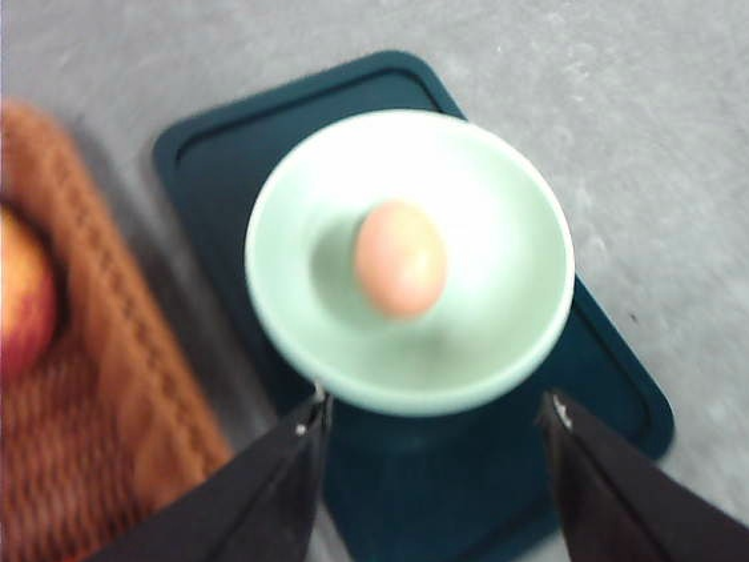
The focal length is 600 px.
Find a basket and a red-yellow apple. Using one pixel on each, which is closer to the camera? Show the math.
Basket: at (111, 432), depth ≈ 25.4 cm
Red-yellow apple: at (31, 300), depth ≈ 22.7 cm
Compare the depths: 22.7 < 25.4
Closer to the camera: red-yellow apple
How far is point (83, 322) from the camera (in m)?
0.25
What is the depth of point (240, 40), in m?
0.36
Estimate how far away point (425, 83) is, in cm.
36.1
